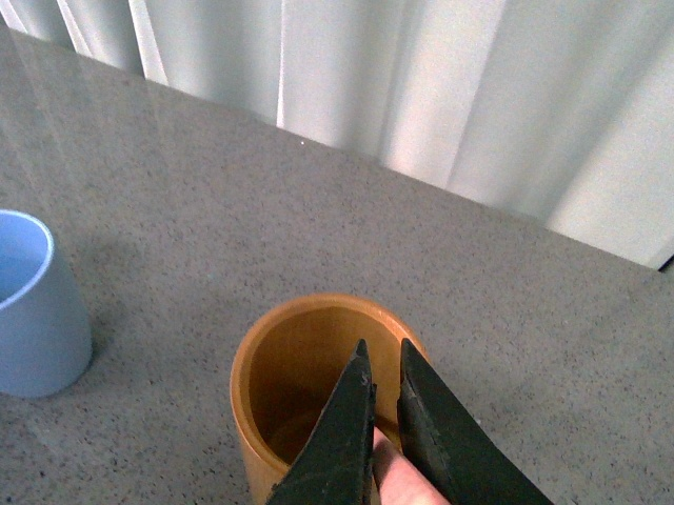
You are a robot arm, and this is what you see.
[request] Estimate how far from the lens the surface at column 330, row 183 is. [meters] Answer in JSON.
[reply] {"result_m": 0.452}
[request] I'd like to know which is nearer the camera: the surface at column 326, row 215 or the surface at column 82, row 426. Answer in JSON.
[reply] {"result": "surface at column 82, row 426"}
[request] Distance of the holder at column 276, row 368 from the lens, in meters? Answer in JSON.
[reply] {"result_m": 0.197}
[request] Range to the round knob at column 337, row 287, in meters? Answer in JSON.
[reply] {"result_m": null}
[request] Give the pixel coordinates of the blue cup. Answer in JSON.
[reply] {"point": [32, 305]}
